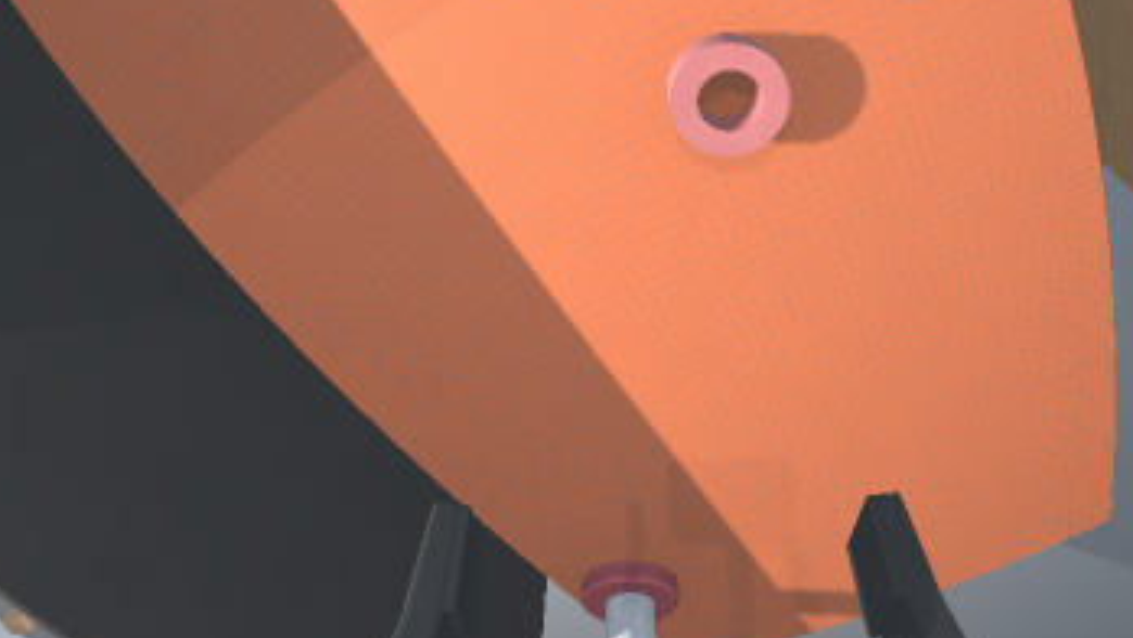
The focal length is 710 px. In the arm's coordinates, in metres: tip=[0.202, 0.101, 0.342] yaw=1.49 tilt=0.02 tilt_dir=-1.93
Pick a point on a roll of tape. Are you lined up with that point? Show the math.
Roll of tape: at (750, 118)
Where the gripper would land: (643, 85)
Gap right in the picture ≈ 0.053 m
Gap up in the picture ≈ -0.011 m
Picture right, in the arm's axes = (cos(yaw), sin(yaw)) = (cos(1.49), sin(1.49)) = (0.081, 0.997)
Picture up, in the arm's axes = (-sin(yaw), cos(yaw)) = (-0.997, 0.081)
Move = gap right × picture right + gap up × picture up = 0.053 × (0.081, 0.997) + (-0.011) × (-0.997, 0.081) = (0.015, 0.052) m
Target = tip + move = (0.202, 0.101) + (0.015, 0.052) = (0.217, 0.153) m
Distance to move = √(0.015² + 0.052²) = 0.054 m
Lined up (within 0.02 m)? 0.054 ≥ 0.02, so no
